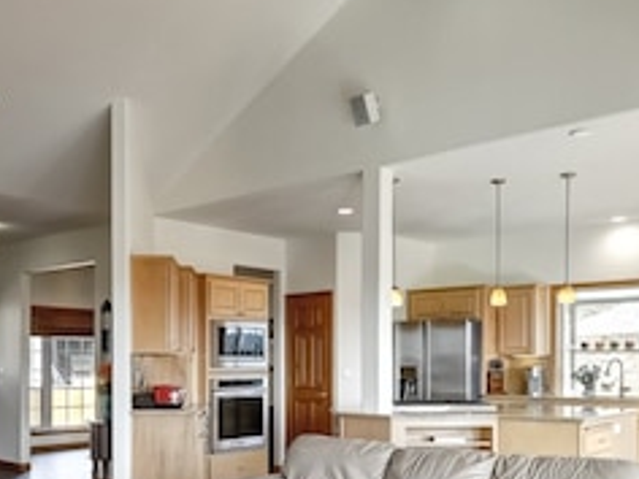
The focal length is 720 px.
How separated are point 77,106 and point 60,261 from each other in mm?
3067

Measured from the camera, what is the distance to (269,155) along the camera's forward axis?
5964 millimetres

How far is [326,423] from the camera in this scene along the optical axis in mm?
7817

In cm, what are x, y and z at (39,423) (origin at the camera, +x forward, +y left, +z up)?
(1001, 404, -269)

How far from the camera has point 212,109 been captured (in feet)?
20.0

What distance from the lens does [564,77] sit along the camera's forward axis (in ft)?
14.5

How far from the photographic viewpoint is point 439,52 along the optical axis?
4996mm

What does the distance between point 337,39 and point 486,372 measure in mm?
4218

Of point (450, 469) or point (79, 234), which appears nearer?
point (450, 469)

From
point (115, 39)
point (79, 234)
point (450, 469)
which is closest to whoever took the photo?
point (450, 469)

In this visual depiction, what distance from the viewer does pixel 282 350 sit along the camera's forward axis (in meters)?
8.27

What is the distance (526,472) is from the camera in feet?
10.4

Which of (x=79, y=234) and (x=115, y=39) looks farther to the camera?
(x=79, y=234)

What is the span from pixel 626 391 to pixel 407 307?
2587mm

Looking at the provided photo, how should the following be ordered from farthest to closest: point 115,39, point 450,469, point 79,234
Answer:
point 79,234 → point 115,39 → point 450,469

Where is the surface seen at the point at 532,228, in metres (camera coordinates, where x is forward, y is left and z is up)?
(7.91, -2.29, 0.05)

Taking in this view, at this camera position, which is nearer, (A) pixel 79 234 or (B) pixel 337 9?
(B) pixel 337 9

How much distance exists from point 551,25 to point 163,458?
4.10 metres

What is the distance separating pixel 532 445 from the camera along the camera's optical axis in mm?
5042

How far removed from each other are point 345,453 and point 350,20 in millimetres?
3196

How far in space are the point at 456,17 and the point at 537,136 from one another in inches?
37.1

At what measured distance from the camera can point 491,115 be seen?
4.73 metres

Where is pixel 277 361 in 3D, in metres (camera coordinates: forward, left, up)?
(8.24, 0.49, -1.46)
